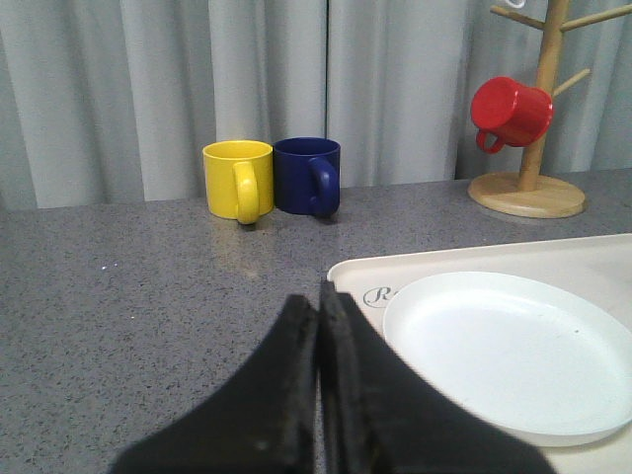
The camera sees the plate seen at (516, 350) at a depth of thirty-eight centimetres.
The physical width of the yellow mug seen at (238, 165) comes out to eight centimetres.
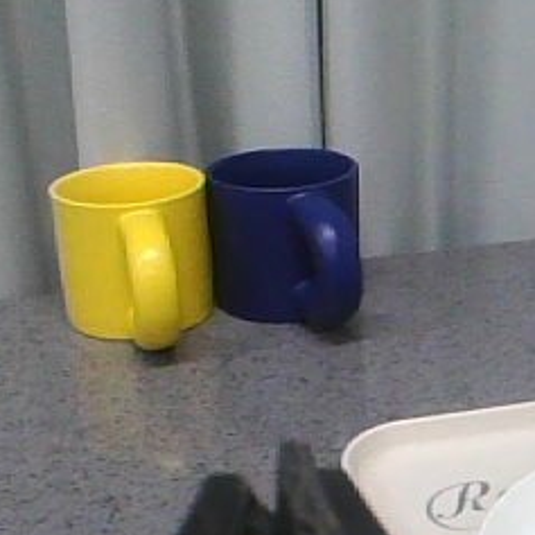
The camera sees the yellow mug seen at (129, 220) at a depth of fifty-nine centimetres.
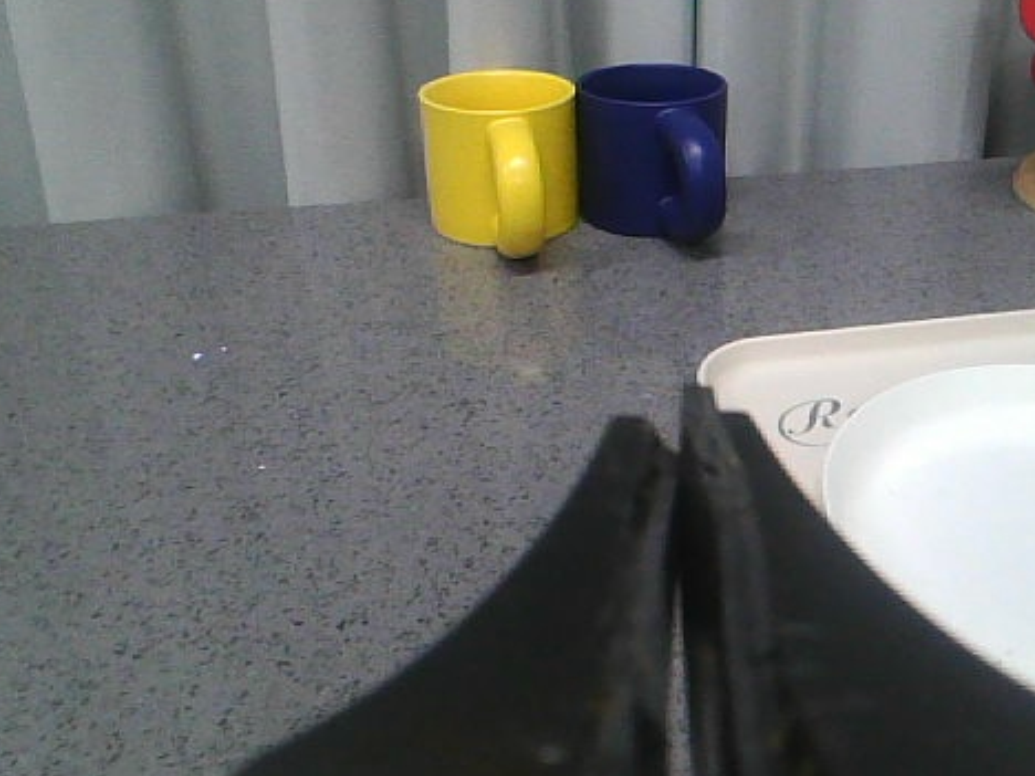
The camera sees the tray seen at (797, 385) at a depth of forty-seven centimetres.
